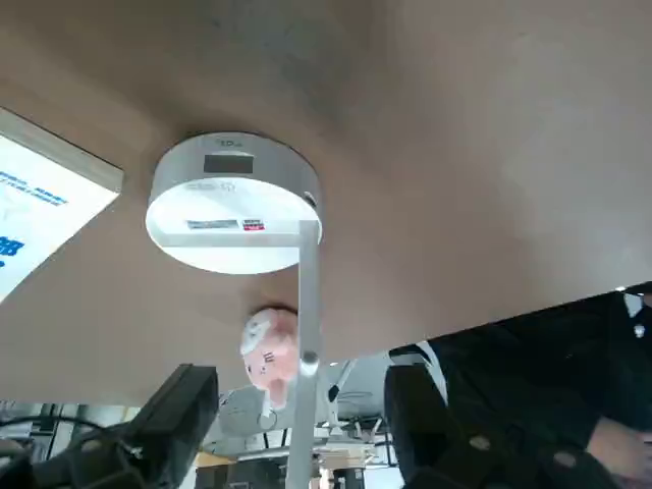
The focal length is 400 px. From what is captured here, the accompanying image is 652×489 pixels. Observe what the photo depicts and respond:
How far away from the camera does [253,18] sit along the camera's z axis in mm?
185

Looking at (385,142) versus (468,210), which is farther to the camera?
(468,210)

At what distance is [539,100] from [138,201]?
0.917ft

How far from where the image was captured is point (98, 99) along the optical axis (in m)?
0.22

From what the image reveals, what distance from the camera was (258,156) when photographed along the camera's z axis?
236 mm

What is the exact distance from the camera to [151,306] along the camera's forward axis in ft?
1.47

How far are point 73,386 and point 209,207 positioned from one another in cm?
68.1

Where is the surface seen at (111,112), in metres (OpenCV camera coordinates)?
(-0.124, -0.078, 0.223)

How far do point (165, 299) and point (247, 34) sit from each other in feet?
1.06

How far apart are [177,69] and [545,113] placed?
218 millimetres

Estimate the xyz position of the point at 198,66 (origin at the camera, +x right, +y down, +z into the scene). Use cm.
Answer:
(-6.8, -9.5, 20.4)

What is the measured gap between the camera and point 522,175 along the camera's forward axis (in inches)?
11.57

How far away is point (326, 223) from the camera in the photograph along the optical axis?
33.1 cm

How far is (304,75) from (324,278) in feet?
0.79

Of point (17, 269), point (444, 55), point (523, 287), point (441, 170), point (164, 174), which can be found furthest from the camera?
point (523, 287)

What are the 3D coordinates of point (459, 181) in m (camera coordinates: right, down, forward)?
(0.098, -0.050, 0.296)

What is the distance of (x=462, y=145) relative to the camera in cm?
26.4

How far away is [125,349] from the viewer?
22.43 inches

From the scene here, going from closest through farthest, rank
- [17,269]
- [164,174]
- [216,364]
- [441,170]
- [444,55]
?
[444,55], [164,174], [441,170], [17,269], [216,364]

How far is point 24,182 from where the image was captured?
242 mm

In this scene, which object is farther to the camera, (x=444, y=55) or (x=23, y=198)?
(x=23, y=198)

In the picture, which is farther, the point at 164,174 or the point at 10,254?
the point at 10,254

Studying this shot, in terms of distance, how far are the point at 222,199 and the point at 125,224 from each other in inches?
4.90
